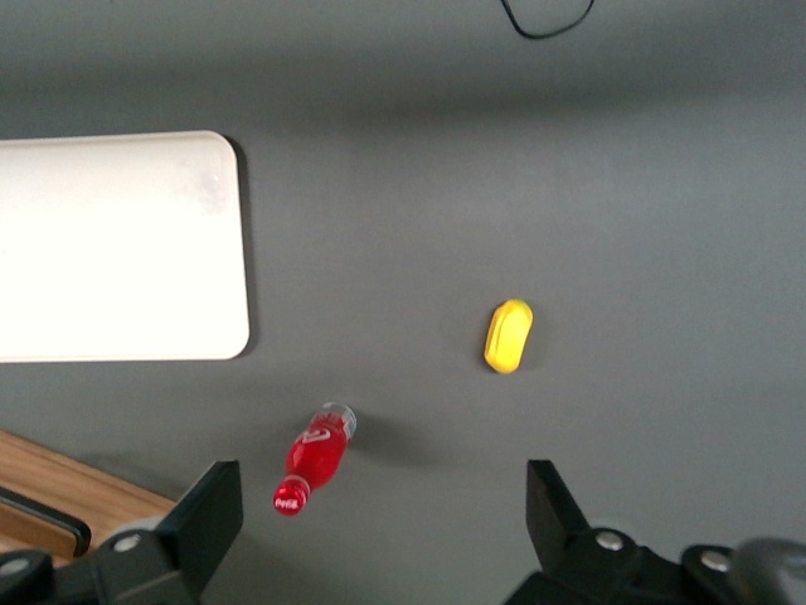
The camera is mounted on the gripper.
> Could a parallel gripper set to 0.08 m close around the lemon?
yes
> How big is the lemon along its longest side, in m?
Somewhere around 0.086 m.
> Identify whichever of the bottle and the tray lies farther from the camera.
Farther: the tray
